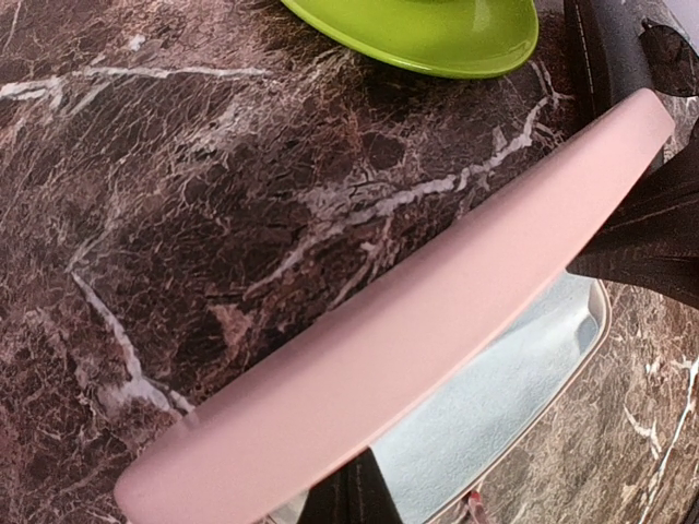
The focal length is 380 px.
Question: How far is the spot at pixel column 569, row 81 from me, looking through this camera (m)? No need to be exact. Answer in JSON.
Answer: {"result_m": 0.18}

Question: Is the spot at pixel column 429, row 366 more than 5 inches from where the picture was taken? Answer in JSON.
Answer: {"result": false}

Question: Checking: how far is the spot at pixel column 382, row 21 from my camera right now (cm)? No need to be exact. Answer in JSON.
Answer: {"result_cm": 15}

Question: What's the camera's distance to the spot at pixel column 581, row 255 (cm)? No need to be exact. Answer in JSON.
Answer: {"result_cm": 10}

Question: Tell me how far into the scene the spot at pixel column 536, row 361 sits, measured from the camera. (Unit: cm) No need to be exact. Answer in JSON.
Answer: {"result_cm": 14}

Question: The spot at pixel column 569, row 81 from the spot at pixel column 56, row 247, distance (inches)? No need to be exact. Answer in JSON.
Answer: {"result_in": 11}

